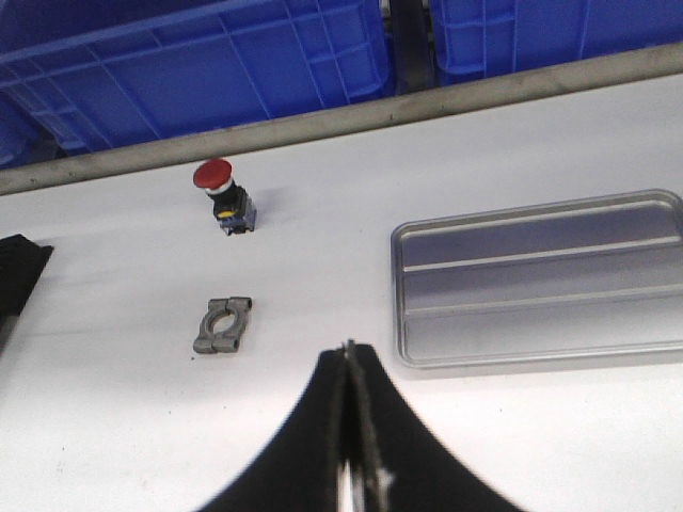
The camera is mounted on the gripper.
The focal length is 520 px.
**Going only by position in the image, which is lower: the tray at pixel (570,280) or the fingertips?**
the fingertips

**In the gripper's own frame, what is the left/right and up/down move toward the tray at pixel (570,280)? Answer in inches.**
right: 6.8 inches, then down: 3.9 inches

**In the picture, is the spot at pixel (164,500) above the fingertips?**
no

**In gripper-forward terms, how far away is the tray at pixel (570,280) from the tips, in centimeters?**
27.5 centimeters

